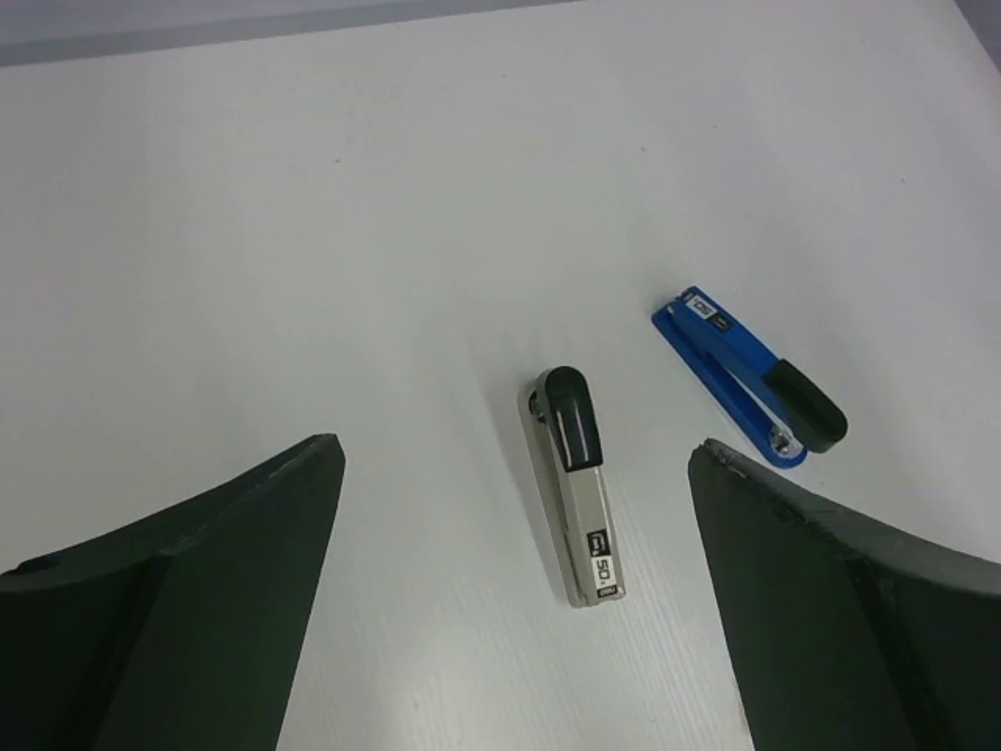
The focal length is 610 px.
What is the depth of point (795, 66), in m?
0.582
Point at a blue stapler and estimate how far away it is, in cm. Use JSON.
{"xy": [728, 359], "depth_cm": 42.9}
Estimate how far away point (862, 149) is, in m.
0.566
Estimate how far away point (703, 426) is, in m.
0.449
